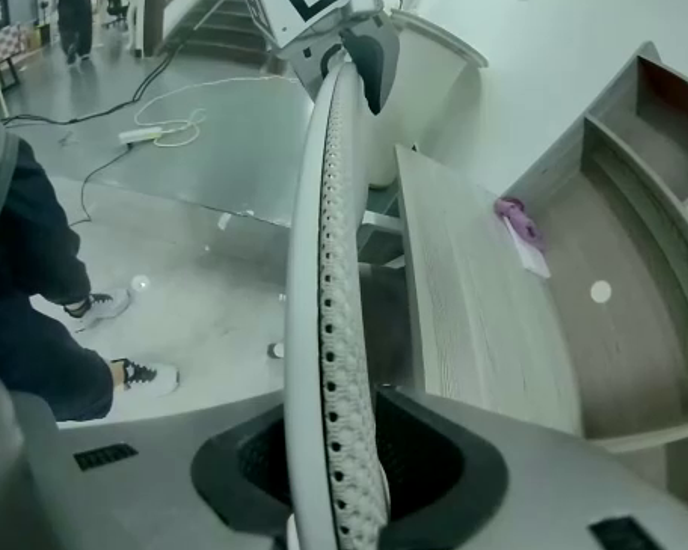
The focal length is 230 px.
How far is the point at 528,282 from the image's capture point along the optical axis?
425mm

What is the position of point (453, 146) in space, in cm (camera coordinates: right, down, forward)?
(57.0, -67.4, 101.8)

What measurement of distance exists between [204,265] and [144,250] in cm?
31.0

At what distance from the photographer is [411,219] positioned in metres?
0.378

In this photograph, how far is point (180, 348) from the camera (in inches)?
29.42

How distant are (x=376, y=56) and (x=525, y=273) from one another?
1.710 feet

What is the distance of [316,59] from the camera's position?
158mm

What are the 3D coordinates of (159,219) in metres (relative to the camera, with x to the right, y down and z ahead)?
(-0.788, -0.231, 0.807)

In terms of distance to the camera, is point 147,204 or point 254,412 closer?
point 254,412

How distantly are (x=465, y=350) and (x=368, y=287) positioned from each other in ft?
1.210

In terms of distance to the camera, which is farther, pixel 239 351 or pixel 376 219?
pixel 239 351

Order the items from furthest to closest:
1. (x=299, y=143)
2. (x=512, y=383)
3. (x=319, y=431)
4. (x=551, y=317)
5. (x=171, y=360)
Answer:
(x=299, y=143) > (x=171, y=360) > (x=551, y=317) > (x=512, y=383) > (x=319, y=431)

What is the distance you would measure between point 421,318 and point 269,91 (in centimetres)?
194.0

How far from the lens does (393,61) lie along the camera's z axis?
0.572ft

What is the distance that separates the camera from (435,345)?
0.877 ft

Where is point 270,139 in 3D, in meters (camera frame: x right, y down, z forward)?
(-0.399, -0.724, 1.082)

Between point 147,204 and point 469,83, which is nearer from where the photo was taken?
point 147,204

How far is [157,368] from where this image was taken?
64.1 centimetres

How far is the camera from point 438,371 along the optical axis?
25.1 cm

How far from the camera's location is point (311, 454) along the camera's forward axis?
0.206ft

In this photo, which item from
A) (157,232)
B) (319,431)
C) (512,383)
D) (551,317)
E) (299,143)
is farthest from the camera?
(299,143)

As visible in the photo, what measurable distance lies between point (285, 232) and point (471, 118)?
3.464ft

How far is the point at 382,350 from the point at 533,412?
14.37 inches
